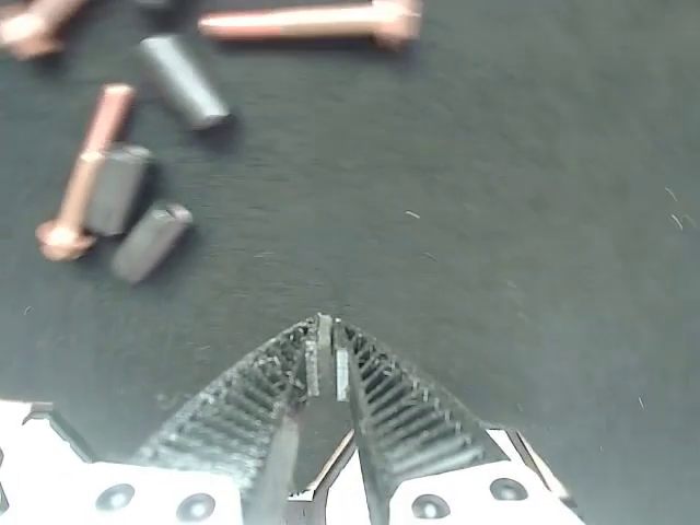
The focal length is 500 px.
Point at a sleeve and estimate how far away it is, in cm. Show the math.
Position in the image: (187, 82)
Edge pixels: (162, 94), (202, 67)
Span in pixels = sqrt((202 - 162)**2 + (94 - 67)**2) = 48 px
Physical span ~ 1.9 cm
Depth = focal length * physical span / span in pixels = 500 * 1.9 / 48 = 19.8 cm
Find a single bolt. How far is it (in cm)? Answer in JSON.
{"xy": [312, 22], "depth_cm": 18.3}
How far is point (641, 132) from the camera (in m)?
0.194
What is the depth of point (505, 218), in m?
0.208
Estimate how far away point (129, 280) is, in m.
0.233
